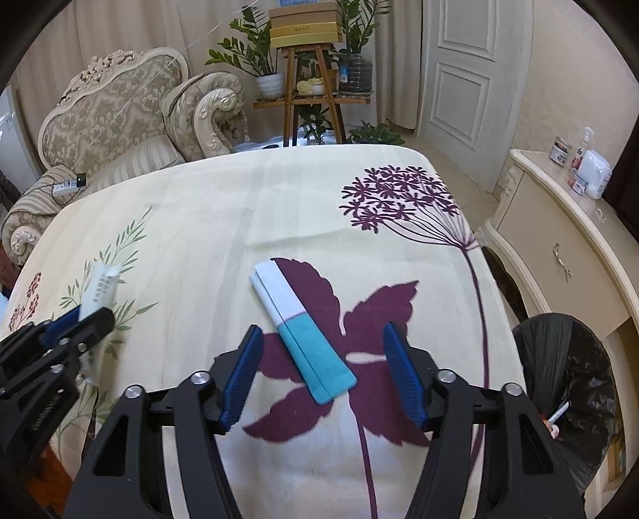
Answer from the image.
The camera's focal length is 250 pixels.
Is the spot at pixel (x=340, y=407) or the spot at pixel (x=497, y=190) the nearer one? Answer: the spot at pixel (x=340, y=407)
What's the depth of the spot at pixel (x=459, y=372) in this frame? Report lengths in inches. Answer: 4.4 inches
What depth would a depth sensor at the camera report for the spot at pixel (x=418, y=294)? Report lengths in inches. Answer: 5.7 inches
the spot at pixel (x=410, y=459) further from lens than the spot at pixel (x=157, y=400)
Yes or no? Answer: yes
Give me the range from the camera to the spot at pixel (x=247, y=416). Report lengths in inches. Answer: 4.3 inches
